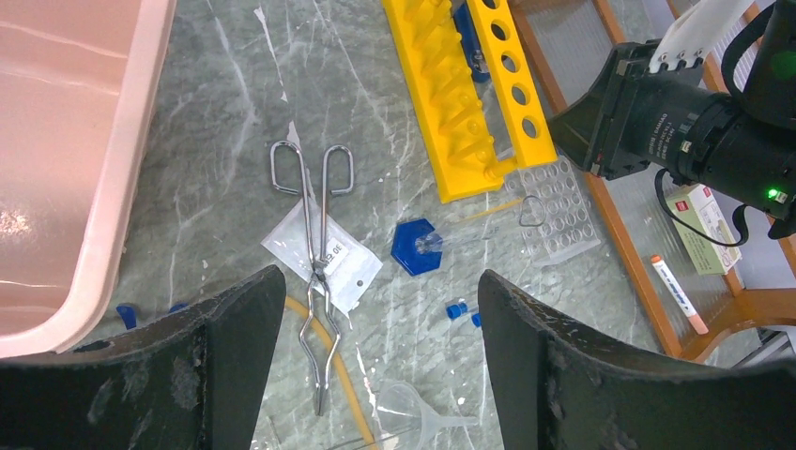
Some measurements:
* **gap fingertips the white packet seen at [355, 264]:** 222 mm
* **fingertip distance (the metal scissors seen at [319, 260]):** 216 mm
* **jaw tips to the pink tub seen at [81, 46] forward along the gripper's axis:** 188 mm
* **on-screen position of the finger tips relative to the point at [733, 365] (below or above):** above
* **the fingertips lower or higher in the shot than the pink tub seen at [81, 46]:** lower
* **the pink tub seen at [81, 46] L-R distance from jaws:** 213 mm to the left
